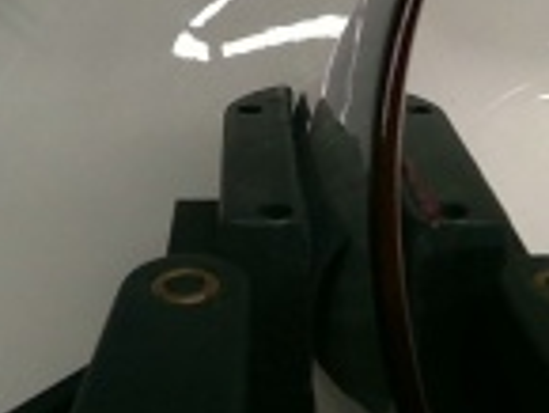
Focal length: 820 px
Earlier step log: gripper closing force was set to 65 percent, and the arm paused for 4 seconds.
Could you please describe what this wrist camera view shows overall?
Dark gripper parts with small holes and brass-coloured rings fill the lower part of the view. A thin, curved, glossy object with a reddish-brown edge rises between the jaws. Behind them is a pale, smooth surface with bright reflections in the upper part.
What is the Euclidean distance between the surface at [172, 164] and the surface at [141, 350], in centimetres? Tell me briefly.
Approximately 7.2 cm.
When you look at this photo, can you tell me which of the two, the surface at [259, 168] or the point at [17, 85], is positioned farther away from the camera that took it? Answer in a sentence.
The point at [17, 85] is deeper.
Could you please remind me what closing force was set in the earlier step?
65 percent
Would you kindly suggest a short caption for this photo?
Dark gripper around a glossy curved edge
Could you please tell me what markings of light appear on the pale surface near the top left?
Bright white streaks of reflected light
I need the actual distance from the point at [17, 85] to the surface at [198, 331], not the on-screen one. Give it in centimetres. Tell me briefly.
roughly 7.5 cm
